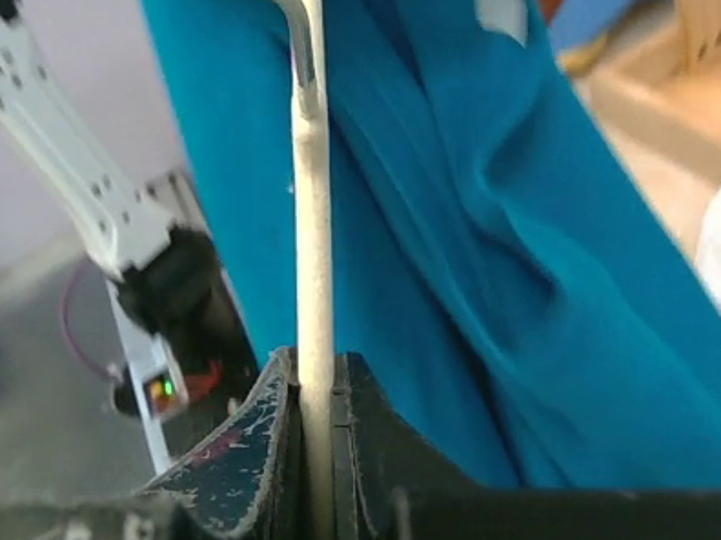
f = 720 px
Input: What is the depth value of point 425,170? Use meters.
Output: 0.181 m
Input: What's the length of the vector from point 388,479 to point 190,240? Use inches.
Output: 19.8 in
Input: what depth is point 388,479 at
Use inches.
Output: 3.2 in
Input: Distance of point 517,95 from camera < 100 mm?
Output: no
